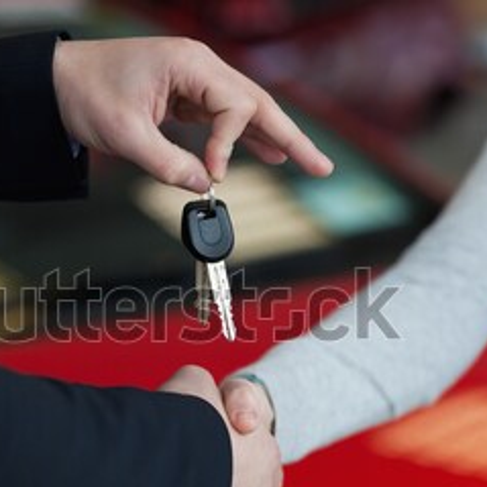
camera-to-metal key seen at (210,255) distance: 105.9 centimeters
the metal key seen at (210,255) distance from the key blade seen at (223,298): 3.2 centimeters
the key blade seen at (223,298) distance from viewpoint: 108.1 centimeters
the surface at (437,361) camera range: 124.8 centimeters
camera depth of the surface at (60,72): 108.5 centimeters
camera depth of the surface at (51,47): 108.9 centimeters
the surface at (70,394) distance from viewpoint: 94.3 centimeters
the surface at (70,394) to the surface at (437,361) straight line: 37.4 centimeters
